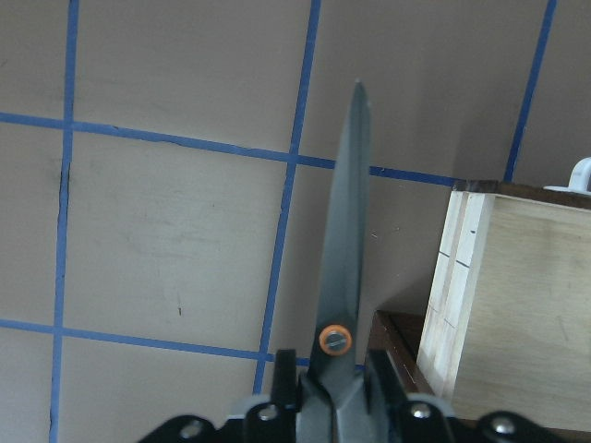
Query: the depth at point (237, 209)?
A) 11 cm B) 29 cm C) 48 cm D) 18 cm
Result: C
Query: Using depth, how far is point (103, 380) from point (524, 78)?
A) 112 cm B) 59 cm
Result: B
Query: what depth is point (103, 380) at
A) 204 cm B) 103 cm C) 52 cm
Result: C
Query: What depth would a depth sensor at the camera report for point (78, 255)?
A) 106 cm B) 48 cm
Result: B
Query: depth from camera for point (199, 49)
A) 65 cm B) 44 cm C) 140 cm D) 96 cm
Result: B
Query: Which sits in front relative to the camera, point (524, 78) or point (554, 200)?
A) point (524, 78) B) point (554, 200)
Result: B
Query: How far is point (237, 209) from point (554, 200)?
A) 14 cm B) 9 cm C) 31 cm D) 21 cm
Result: C
